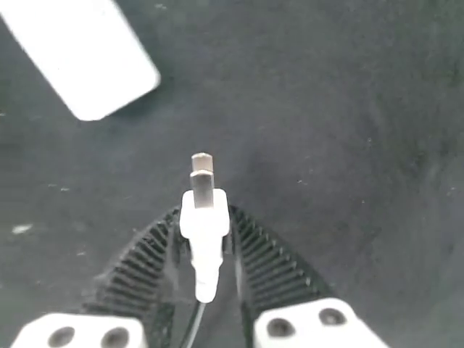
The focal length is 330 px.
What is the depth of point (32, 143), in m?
0.138
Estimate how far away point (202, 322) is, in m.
0.182
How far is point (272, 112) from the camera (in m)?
0.149
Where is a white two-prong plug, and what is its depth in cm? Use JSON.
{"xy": [204, 225], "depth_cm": 11.4}
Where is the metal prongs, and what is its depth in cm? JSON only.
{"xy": [201, 170], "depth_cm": 11.3}
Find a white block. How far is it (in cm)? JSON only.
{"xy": [83, 51], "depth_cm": 11.2}
